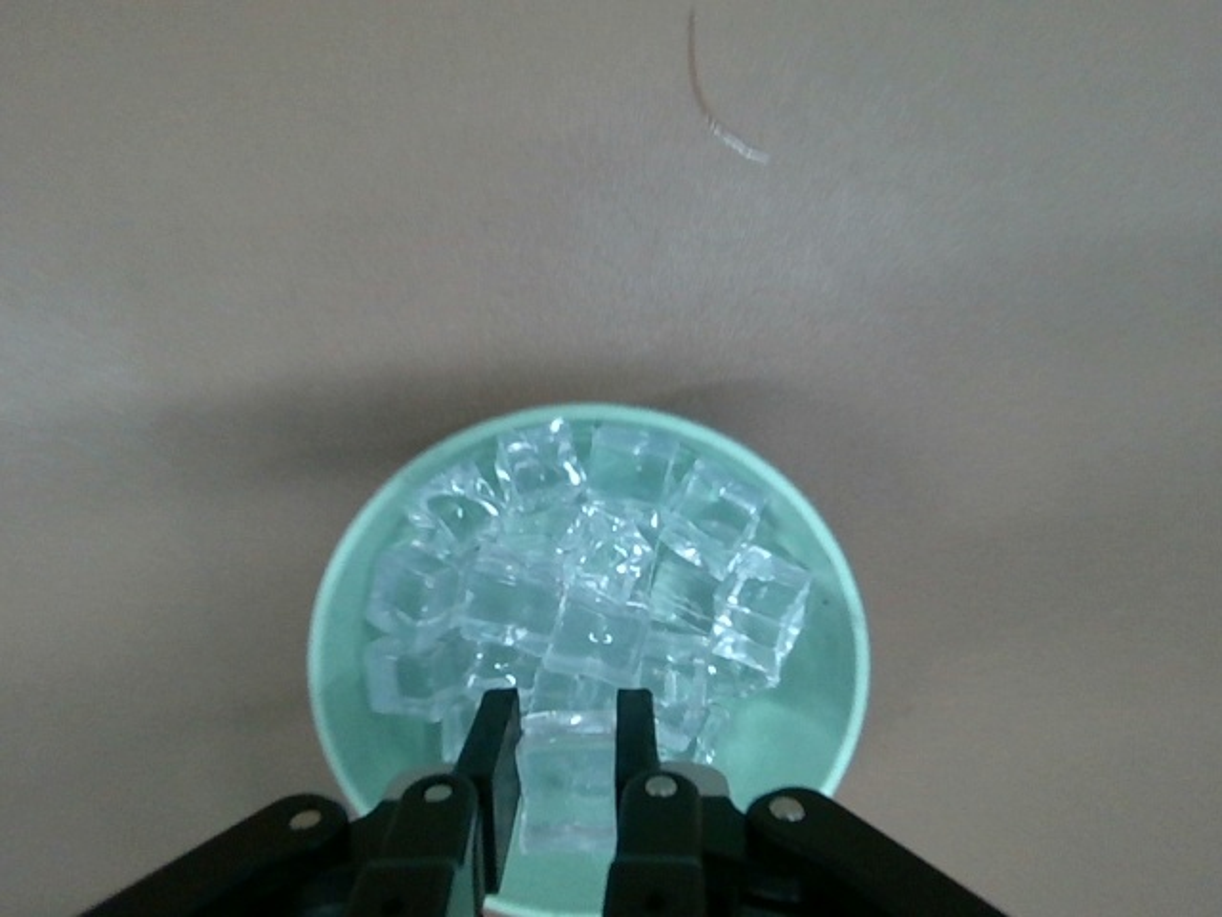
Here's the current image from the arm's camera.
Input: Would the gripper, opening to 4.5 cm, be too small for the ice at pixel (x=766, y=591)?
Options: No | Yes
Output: No
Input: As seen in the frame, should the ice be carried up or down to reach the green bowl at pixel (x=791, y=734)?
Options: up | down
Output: down
